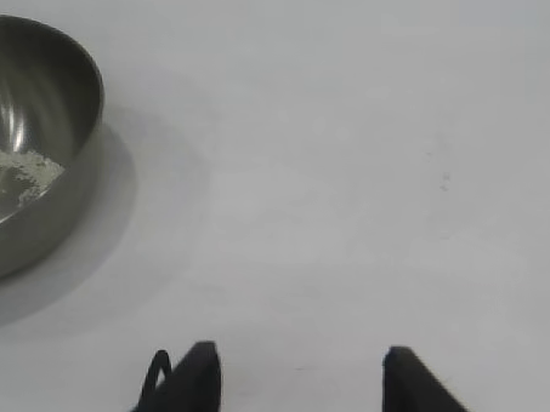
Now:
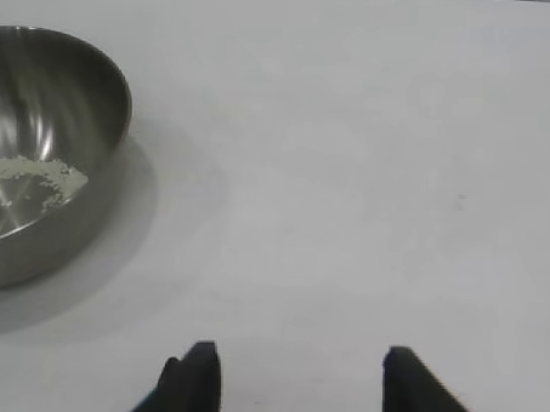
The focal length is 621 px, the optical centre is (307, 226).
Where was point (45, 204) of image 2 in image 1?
[21, 197]
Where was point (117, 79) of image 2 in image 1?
[87, 65]
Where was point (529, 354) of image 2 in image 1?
[521, 327]
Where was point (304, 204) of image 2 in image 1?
[288, 186]
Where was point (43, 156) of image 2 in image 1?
[16, 148]
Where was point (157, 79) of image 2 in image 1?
[131, 63]
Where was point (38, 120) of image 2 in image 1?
[9, 111]
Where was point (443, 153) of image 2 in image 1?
[427, 128]
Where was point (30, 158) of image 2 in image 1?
[4, 150]
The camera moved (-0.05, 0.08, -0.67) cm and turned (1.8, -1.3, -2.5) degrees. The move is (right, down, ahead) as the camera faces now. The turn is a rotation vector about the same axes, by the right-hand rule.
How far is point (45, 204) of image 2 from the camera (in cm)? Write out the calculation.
In image 1: (21, 197)
Lens distortion: small
Without the rotation = (21, 197) rotated by (-1.8, 1.3, 2.5) degrees = (39, 205)
Parallax in x = 39 - 45 = -6 px, too small to triangulate
Depth: about 41.0 cm
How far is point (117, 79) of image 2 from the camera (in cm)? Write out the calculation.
In image 1: (87, 65)
Lens distortion: small
Without the rotation = (87, 65) rotated by (-1.8, 1.3, 2.5) degrees = (111, 78)
Parallax in x = 111 - 117 = -6 px, too small to triangulate
Depth: about 38.2 cm
